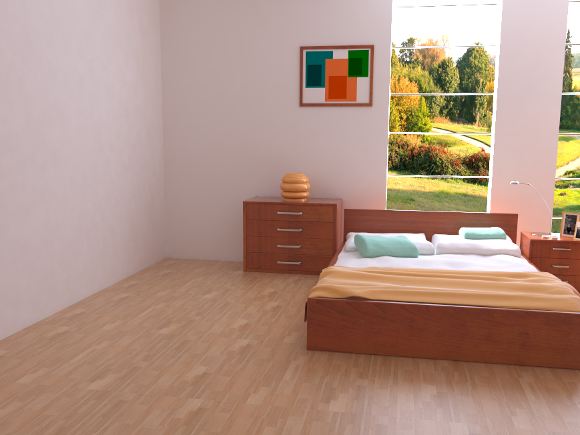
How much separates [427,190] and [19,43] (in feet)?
16.4

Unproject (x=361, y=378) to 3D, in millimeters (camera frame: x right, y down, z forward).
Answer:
(348, 786, 2868)

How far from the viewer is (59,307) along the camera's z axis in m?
3.95

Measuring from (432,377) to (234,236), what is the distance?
9.92 ft

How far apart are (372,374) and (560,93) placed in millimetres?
3233

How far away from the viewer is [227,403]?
2.59 m

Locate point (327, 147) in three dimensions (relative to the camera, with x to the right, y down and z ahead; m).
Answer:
(0.33, -0.63, 5.31)

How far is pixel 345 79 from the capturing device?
5204 millimetres

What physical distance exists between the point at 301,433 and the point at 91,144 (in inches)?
112

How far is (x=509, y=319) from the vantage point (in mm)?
3027

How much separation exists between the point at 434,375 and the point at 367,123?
2812mm

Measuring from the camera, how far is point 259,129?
541cm

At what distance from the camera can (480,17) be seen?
6.87 meters

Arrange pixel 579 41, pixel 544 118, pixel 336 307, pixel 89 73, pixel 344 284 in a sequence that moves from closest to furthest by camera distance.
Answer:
1. pixel 336 307
2. pixel 344 284
3. pixel 89 73
4. pixel 544 118
5. pixel 579 41

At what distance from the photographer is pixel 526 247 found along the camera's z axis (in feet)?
14.9

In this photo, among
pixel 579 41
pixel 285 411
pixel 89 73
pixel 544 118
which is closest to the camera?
pixel 285 411

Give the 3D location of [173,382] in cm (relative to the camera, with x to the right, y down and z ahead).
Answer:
(-56, 79, 281)

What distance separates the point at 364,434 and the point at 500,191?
333cm

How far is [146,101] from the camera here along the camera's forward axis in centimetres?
521

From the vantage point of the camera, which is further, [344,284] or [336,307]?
[344,284]

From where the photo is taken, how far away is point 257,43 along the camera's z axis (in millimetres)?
5313

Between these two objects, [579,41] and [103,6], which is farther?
[579,41]
